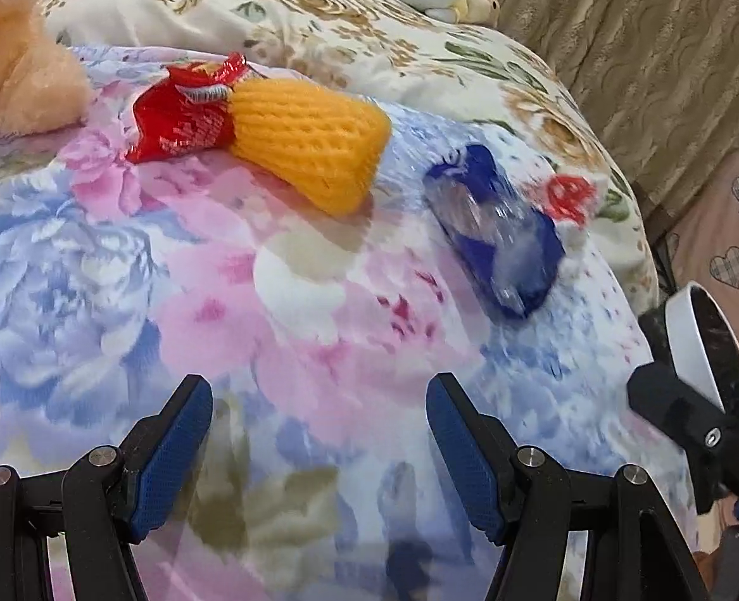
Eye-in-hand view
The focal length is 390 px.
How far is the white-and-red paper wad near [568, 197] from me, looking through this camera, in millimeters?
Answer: roughly 213 millimeters
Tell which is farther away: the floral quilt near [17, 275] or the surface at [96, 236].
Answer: the surface at [96, 236]
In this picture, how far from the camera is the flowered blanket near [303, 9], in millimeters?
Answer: roughly 361 millimeters
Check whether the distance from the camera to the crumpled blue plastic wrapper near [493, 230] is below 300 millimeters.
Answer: yes
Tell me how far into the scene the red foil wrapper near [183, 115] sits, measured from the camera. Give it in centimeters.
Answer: roughly 17.2 centimeters
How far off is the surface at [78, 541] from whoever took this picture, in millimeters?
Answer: roughly 44 millimeters
